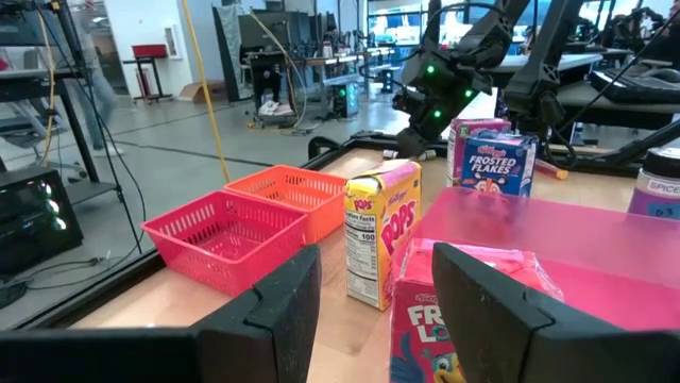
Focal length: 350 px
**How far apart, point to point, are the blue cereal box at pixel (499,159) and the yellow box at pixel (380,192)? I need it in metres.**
0.194

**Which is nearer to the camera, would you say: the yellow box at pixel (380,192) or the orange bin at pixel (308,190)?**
yellow box

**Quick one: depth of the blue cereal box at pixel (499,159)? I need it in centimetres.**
39.1

